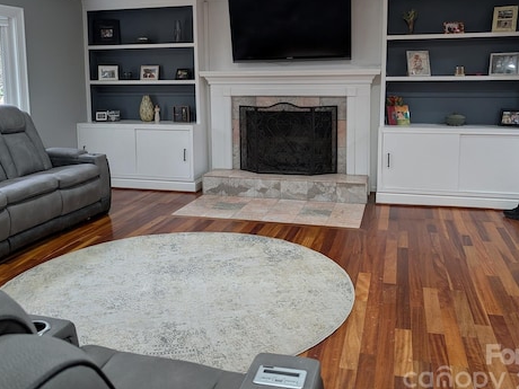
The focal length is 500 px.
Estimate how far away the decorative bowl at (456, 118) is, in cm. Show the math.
Endpoints: (445, 119), (465, 120)
Actual span ~ 21.5 cm
Apparent span = sqrt((465 - 445)**2 + (120 - 119)**2) = 20 px
Distance from the camera = focal length * actual span / apparent span = 500 * 21.5 / 20 = 537.5 cm
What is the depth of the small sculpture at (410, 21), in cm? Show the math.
Endpoints: (410, 9), (409, 33)
Actual span ~ 25.8 cm
Apparent span = sqrt((410 - 409)**2 + (33 - 9)**2) = 24 px
Distance from the camera = focal length * actual span / apparent span = 500 * 25.8 / 24 = 537.5 cm
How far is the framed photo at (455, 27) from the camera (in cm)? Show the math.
Endpoints: (442, 27), (464, 27)
Actual span ~ 22.7 cm
Apparent span = 464 - 442 = 22 px
Distance from the camera = focal length * actual span / apparent span = 500 * 22.7 / 22 = 515.9 cm
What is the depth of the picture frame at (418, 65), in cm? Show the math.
Endpoints: (418, 50), (418, 76)
Actual span ~ 28.3 cm
Apparent span = 76 - 50 = 26 px
Distance from the camera = focal length * actual span / apparent span = 500 * 28.3 / 26 = 544.2 cm
